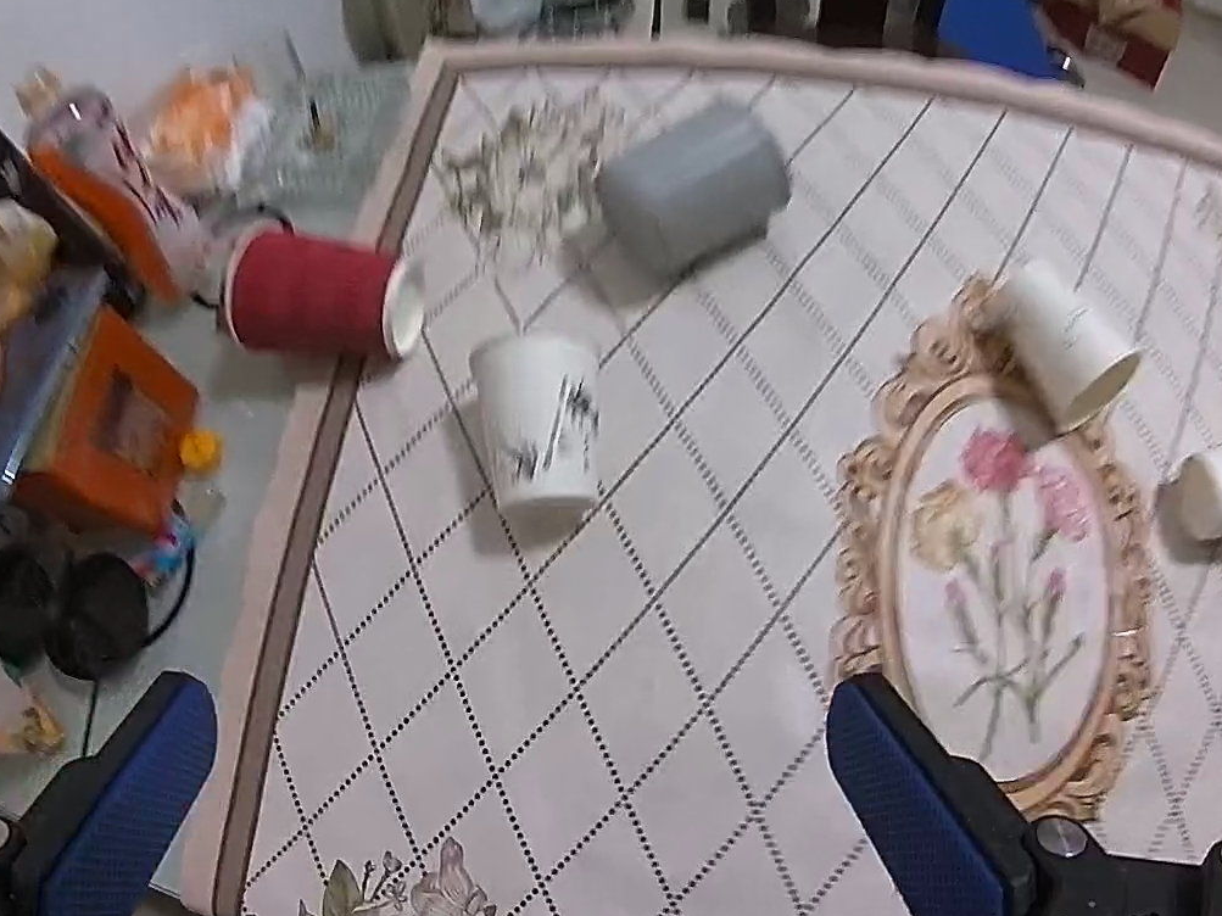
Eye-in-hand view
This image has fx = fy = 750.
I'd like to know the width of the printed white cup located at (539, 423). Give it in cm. 6.0 centimetres
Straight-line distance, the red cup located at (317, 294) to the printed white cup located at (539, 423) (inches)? 6.5 inches
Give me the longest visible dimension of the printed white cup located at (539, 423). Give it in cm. 9.5 centimetres
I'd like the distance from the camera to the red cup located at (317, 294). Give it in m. 0.439 metres
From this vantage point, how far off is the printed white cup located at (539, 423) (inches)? 15.1 inches
